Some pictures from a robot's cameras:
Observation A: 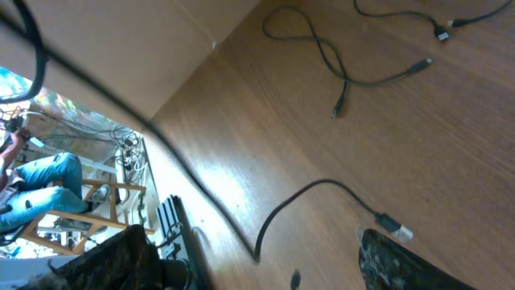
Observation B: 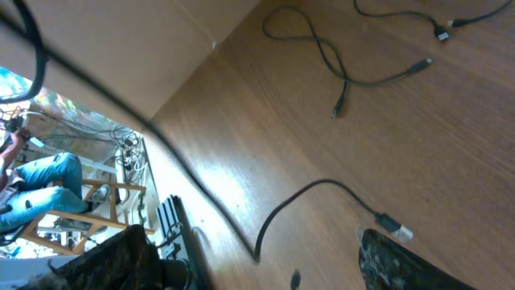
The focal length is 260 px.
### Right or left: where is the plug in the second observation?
right

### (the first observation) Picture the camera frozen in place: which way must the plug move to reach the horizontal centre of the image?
left

